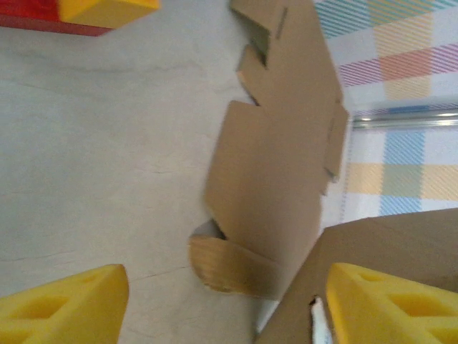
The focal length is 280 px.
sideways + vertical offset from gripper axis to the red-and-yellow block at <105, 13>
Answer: Left 5.9 centimetres, up 8.2 centimetres.
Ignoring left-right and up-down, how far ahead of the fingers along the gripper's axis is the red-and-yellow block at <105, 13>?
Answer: 8.9 centimetres.
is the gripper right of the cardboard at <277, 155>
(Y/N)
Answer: N.
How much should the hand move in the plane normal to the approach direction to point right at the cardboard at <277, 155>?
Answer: Right 7.1 centimetres, down 7.5 centimetres.
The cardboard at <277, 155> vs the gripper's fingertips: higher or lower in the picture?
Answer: Higher.
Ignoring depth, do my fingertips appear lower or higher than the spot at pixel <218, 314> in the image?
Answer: Higher.
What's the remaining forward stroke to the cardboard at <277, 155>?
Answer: 28.6 centimetres.
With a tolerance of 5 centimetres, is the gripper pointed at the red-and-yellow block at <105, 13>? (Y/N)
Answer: N.
